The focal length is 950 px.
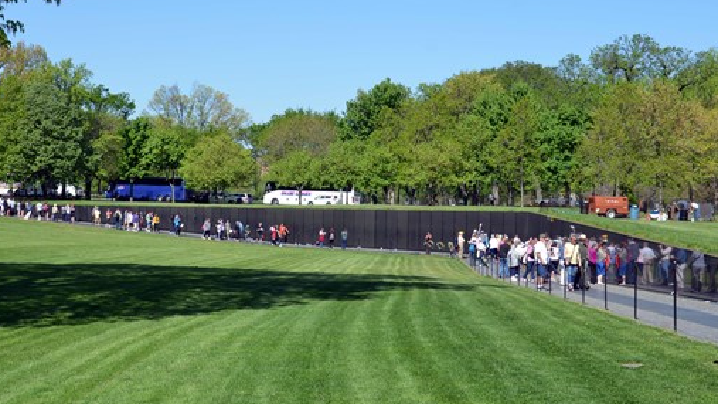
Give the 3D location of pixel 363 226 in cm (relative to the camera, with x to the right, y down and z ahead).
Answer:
(31, 178, 6999)

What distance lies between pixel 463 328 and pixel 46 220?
205 feet

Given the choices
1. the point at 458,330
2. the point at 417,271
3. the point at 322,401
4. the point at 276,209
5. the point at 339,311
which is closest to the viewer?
the point at 322,401

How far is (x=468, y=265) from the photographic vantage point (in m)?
49.6

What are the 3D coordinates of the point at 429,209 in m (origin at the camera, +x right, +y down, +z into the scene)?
(5.31, 0.53, 71.39)

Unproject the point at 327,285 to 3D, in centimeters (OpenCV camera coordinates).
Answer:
(-91, 244, 2775)

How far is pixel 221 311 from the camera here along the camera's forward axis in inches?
770

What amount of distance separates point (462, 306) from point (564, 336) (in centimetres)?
516

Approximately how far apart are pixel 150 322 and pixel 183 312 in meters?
1.83

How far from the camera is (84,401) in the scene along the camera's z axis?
1057 cm

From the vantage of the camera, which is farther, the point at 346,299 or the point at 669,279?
the point at 669,279

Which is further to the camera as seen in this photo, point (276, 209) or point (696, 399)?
point (276, 209)

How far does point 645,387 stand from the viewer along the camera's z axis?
11886 millimetres

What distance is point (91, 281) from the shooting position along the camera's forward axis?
24914mm

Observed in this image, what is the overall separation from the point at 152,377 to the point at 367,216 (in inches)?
2284

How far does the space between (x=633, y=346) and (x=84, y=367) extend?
8.72m

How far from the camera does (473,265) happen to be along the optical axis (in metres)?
47.5

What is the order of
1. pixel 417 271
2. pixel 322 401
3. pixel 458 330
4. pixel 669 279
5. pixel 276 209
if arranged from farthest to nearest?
pixel 276 209
pixel 417 271
pixel 669 279
pixel 458 330
pixel 322 401

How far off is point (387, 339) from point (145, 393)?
537 centimetres

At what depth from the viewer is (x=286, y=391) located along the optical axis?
11113 mm

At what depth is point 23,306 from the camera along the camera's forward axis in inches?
744

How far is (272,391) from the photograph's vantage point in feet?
36.4
